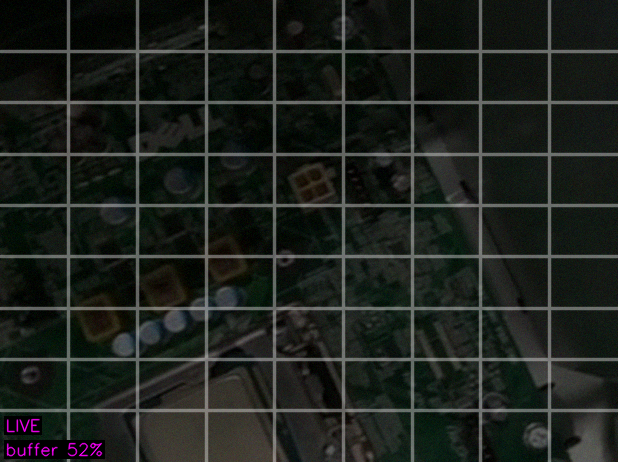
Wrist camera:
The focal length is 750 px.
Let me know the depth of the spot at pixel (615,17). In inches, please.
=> 3.7 inches.
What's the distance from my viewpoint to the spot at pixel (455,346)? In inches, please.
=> 8.3 inches.
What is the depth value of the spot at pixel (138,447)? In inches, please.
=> 8.2 inches.
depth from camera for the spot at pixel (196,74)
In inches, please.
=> 8.8 inches.
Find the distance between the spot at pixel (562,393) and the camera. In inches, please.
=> 8.5 inches.
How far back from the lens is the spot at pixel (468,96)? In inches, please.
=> 7.1 inches.
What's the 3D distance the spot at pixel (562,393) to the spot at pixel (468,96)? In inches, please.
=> 3.8 inches.
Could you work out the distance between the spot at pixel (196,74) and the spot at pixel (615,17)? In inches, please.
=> 5.9 inches.
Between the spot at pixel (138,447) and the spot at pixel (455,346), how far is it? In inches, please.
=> 3.6 inches.
